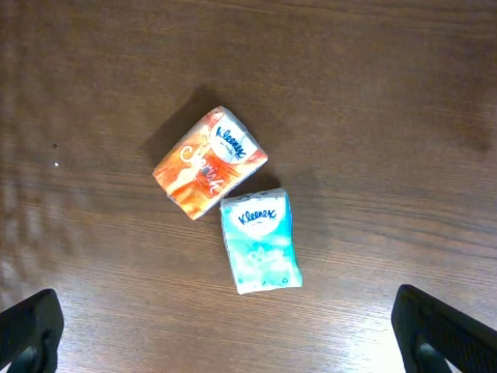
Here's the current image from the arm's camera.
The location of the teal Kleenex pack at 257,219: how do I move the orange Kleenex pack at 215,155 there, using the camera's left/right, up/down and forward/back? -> right: 3.1 centimeters, down: 4.7 centimeters, back: 0.0 centimeters
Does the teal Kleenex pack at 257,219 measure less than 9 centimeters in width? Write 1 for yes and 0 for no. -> 1
